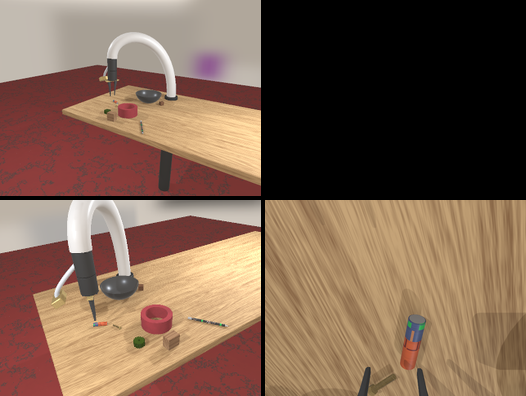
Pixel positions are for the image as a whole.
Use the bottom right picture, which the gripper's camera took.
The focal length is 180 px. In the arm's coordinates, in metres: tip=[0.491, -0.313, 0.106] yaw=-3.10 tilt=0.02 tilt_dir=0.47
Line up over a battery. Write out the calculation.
Battery: pixel (412, 341)
Going straight down, the gripper lands at: (395, 325)
Gap right in the picture: about 0.014 m
Gap up in the picture: about -0.005 m
Picture right, in the arm's axes = (cos(yaw), sin(yaw)) = (cos(-3.10), sin(-3.10)) = (-0.999, -0.042)
Picture up, in the arm's axes = (-sin(yaw), cos(yaw)) = (0.042, -0.999)
Move = gap right * picture right + gap up * picture up = 0.014 * (-0.999, -0.042) + (-0.005) * (0.042, -0.999) = (-0.014, 0.004) m
Goal = tip + move = (0.491, -0.313) + (-0.014, 0.004) = (0.477, -0.309) m
Length of the move = sqrt((-0.014)^2 + 0.004^2) = 0.015 m
Lined up before the move (within 0.02 m)? 0.015 < 0.02, so yes
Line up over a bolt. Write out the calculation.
Bolt: pixel (380, 384)
Going straight down, the gripper lands at: (395, 325)
Gap right in the picture: about -0.014 m
Gap up in the picture: about -0.067 m
Picture right, in the arm's axes = (cos(yaw), sin(yaw)) = (cos(-3.10), sin(-3.10)) = (-0.999, -0.042)
Picture up, in the arm's axes = (-sin(yaw), cos(yaw)) = (0.042, -0.999)
Move = gap right * picture right + gap up * picture up = -0.014 * (-0.999, -0.042) + (-0.067) * (0.042, -0.999) = (0.011, 0.068) m
Goal = tip + move = (0.491, -0.313) + (0.011, 0.068) = (0.502, -0.245) m
Length of the move = sqrt(0.011^2 + 0.068^2) = 0.069 m
Lined up before the move (within 0.02 m)? 0.069 >= 0.02, so no
